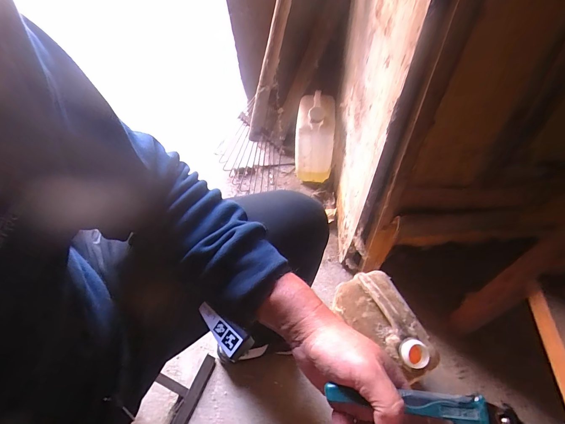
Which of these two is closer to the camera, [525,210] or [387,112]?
[387,112]

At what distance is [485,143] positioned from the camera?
0.445m

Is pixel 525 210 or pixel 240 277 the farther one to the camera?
pixel 525 210

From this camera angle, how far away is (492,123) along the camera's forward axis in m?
0.419

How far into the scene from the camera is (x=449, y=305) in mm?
748

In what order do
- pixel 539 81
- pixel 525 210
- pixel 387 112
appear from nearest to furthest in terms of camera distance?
pixel 539 81 → pixel 387 112 → pixel 525 210

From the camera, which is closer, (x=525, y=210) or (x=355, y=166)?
(x=525, y=210)

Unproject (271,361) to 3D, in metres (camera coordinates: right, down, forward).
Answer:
(-0.026, 0.356, 0.704)

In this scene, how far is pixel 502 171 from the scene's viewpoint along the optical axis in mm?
486

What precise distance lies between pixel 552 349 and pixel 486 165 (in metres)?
0.290

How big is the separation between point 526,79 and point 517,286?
345 mm

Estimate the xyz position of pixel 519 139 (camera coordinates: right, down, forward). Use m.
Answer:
(0.349, -0.106, 0.435)

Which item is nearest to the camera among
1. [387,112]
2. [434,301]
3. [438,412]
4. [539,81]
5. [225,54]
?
[438,412]

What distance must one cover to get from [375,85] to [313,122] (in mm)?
318

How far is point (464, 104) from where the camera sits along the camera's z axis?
1.300ft

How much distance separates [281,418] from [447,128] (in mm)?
660

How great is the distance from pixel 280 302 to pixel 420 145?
1.091 ft

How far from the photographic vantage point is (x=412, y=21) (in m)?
0.385

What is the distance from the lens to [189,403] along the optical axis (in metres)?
0.646

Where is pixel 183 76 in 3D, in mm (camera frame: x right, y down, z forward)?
(-399, -546, 1190)

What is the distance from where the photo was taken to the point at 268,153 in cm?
104.5

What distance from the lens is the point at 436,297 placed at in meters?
0.776

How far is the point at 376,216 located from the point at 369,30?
1.230 feet
